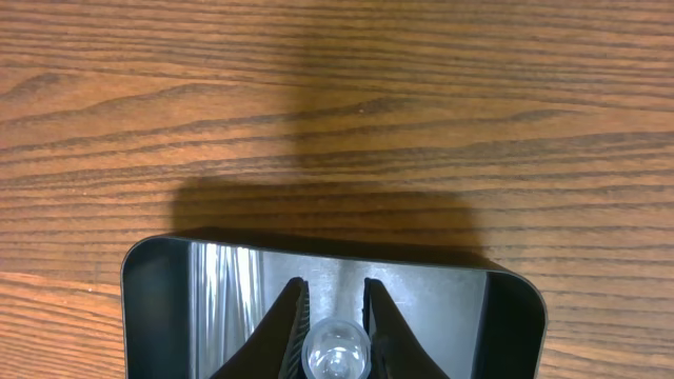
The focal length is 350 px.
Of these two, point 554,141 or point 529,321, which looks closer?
point 529,321

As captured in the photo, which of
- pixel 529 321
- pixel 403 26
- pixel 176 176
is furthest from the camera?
pixel 176 176

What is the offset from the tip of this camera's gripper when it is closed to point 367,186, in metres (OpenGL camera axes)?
(0.015, 0.032, -0.083)

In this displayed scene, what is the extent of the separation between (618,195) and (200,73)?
22.7cm

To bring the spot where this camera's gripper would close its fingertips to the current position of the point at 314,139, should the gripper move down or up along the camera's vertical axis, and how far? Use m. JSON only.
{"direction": "up", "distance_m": 0.057}

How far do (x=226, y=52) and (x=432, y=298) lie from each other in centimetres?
17.1

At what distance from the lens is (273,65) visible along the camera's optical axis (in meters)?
0.180

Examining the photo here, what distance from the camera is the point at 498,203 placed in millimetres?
179

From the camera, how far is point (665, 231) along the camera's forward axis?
6.84 inches

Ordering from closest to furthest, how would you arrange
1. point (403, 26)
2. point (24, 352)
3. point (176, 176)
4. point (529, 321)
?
point (529, 321), point (403, 26), point (176, 176), point (24, 352)

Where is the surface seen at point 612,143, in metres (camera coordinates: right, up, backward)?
(0.137, 0.025, -0.170)

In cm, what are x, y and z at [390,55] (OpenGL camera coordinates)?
(2.7, 7.0, -17.4)

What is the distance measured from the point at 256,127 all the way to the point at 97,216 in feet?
0.367

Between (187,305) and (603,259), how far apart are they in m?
0.228

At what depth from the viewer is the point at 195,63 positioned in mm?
184

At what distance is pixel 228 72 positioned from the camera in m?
0.183

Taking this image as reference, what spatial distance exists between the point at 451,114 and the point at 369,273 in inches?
3.71

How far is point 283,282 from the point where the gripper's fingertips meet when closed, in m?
0.102

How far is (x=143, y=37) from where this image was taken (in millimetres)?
184

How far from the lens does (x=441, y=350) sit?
0.188 meters

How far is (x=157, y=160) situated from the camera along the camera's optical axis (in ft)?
0.635

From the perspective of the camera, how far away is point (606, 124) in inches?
6.65

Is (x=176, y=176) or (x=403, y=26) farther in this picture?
(x=176, y=176)

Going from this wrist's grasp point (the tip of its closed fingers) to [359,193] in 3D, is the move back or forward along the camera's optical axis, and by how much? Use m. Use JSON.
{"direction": "forward", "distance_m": 0.084}

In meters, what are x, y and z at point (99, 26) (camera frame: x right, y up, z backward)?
(-0.130, 0.091, -0.185)

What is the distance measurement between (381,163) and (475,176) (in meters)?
0.049

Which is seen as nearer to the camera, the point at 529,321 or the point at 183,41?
the point at 529,321
